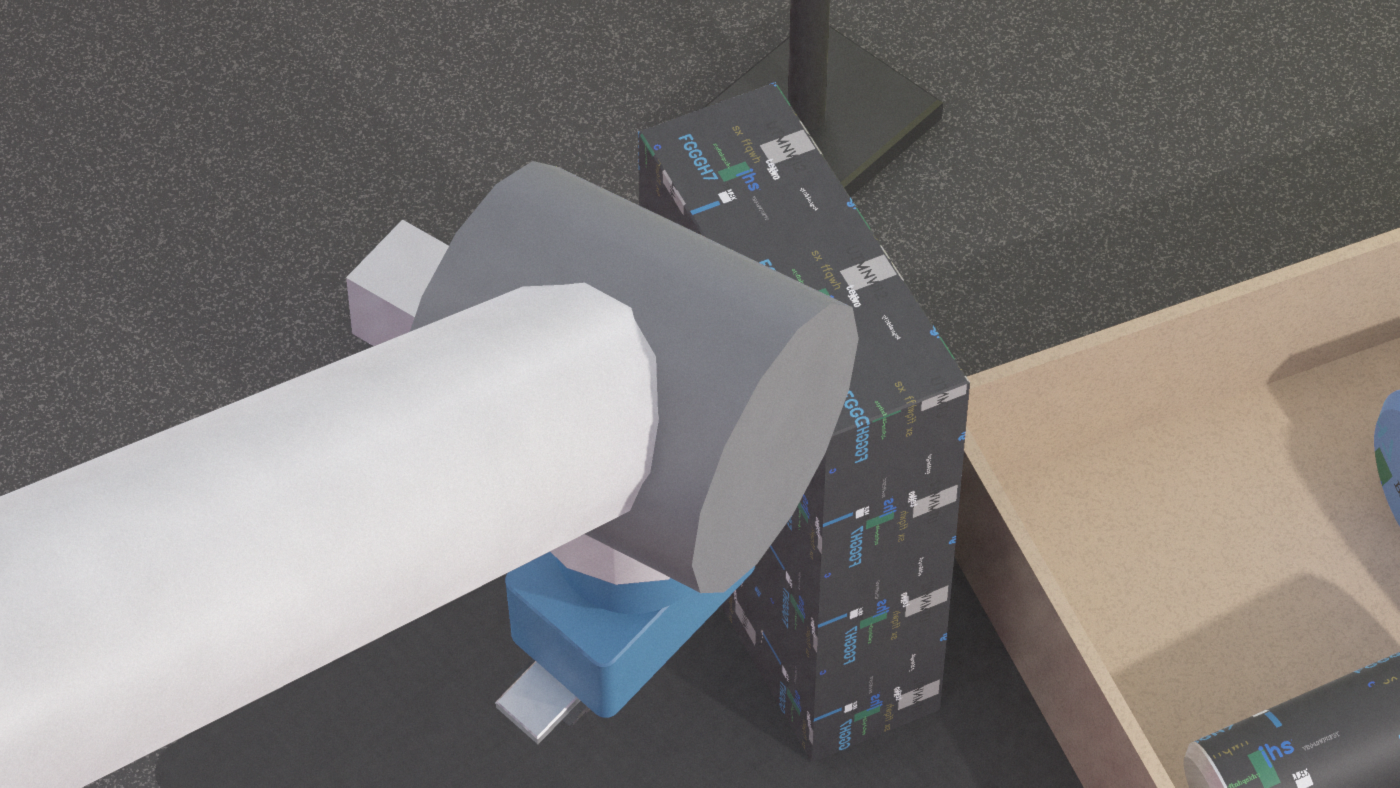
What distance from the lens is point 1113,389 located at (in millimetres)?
1690

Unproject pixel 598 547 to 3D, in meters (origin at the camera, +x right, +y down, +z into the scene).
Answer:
(-0.026, 0.040, 1.056)

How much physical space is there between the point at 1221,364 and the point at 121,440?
1.528 ft

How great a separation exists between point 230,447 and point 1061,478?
877 mm

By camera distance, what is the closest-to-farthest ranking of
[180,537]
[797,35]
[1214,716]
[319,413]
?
[180,537] → [319,413] → [1214,716] → [797,35]

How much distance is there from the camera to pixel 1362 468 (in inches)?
67.33

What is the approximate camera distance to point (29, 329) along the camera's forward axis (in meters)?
1.757

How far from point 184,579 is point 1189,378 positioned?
93.3 centimetres

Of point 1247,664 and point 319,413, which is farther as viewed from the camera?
point 1247,664

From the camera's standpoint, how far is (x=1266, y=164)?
5.953 ft

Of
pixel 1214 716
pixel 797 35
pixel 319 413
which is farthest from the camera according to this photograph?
pixel 797 35

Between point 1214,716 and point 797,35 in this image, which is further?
point 797,35

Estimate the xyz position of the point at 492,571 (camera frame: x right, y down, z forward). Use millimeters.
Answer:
(-48, 41, 937)

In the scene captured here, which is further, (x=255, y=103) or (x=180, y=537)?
(x=255, y=103)

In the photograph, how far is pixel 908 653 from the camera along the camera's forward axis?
159.4cm

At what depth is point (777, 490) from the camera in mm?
1027

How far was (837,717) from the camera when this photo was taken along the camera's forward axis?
5.273 ft

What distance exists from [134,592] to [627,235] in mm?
225

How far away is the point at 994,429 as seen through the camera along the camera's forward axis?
1676mm

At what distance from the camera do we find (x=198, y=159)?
1815 millimetres

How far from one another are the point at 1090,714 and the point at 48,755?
0.837 meters

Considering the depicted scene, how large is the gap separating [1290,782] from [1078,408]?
0.724 ft

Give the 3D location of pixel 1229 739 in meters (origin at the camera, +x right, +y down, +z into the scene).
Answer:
(0.201, 0.131, 1.545)
